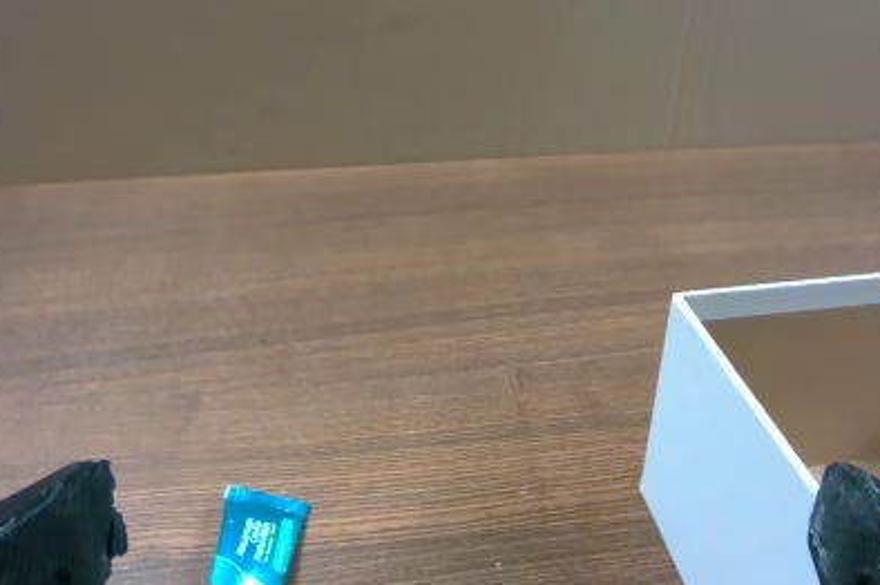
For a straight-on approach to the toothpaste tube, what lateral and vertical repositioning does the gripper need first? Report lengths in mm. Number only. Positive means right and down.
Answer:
[-80, +155]
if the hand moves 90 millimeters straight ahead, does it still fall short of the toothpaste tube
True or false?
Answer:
true
